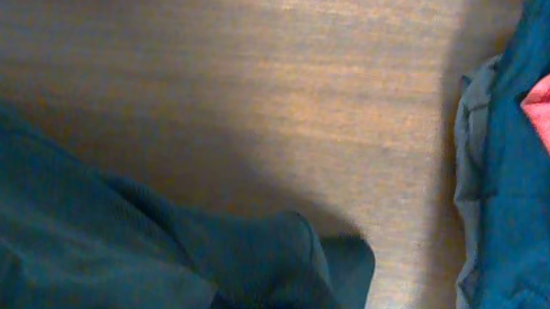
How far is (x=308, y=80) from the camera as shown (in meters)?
0.368

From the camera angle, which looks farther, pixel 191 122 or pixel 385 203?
pixel 191 122

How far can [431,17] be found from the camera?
36.6cm

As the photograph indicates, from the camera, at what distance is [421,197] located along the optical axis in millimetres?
344

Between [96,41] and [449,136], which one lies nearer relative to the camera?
[449,136]

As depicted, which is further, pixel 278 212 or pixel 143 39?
pixel 143 39

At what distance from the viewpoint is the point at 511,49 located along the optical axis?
0.309 metres

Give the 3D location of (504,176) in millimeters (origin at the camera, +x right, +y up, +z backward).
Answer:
(153, -14, -292)

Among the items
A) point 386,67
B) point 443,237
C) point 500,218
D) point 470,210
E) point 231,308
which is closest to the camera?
point 231,308

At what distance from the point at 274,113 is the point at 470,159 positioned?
0.156m

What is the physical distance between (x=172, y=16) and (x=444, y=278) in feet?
1.058

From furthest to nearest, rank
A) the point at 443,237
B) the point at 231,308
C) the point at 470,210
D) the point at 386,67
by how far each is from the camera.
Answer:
1. the point at 386,67
2. the point at 443,237
3. the point at 470,210
4. the point at 231,308

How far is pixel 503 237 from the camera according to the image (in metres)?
0.285

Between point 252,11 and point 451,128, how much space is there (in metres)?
0.199

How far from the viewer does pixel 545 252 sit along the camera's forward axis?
27.8cm

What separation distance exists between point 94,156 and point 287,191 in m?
0.177

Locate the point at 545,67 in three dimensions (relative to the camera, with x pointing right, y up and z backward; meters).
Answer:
(0.183, 0.059, -0.295)

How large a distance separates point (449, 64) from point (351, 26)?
8.7cm

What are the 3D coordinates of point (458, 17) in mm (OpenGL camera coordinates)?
(155, 116, -363)

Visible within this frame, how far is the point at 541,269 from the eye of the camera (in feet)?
0.909

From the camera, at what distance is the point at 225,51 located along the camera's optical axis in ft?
1.245

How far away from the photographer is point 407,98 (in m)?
0.357

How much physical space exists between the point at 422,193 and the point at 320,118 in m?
0.101
